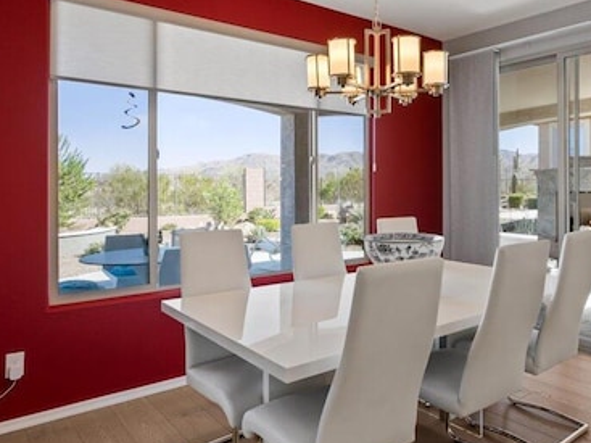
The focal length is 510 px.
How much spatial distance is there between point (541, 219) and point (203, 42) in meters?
2.95

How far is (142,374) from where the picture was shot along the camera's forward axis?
10.8ft

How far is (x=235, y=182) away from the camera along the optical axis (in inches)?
146

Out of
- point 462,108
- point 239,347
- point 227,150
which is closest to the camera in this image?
point 239,347

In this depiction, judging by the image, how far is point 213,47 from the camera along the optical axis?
3.44 meters

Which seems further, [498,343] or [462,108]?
[462,108]

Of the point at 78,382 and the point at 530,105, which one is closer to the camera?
the point at 78,382

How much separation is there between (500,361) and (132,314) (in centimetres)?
219

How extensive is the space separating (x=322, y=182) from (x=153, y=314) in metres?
1.61

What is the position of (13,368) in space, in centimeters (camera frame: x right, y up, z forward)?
(-142, -74, 292)

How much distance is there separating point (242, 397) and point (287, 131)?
232 cm

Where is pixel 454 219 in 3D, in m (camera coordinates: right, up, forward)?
(1.51, 0.02, 4.63)

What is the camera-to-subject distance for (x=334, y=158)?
13.8 feet

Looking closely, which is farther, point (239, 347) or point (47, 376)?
point (47, 376)

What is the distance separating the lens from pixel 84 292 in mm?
3217

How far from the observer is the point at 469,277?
2713 millimetres

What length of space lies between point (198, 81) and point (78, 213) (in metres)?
1.09

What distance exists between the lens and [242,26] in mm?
3518

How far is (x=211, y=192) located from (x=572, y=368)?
2764 millimetres

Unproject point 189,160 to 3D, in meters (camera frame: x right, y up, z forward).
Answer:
(-0.69, 0.42, 3.50)

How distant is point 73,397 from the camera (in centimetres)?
309

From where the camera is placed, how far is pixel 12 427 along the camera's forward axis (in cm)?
293

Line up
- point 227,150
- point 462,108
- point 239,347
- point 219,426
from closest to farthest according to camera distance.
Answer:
point 239,347 → point 219,426 → point 227,150 → point 462,108
